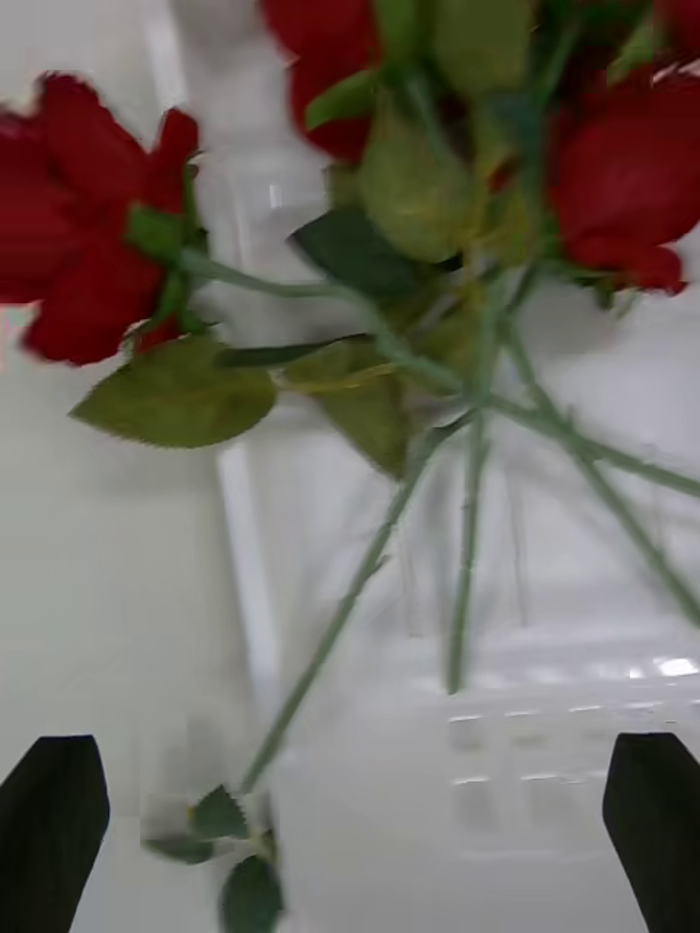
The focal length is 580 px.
[request] Estimate the physical length of the large leaf at (175,394) from the picture. Use centimeters.
[reply] 7.1 cm
[request] Not the length, the width: how wide is the large leaf at (175,394), in centimeters?
[reply] 4.0 cm
[request] Give me the range from the camera to the stem at (368,569). Use centimeters.
[reply] 26.1 cm
[request] distance camera the rose at (66,185)
Use centimeters.
[reply] 17.3 cm
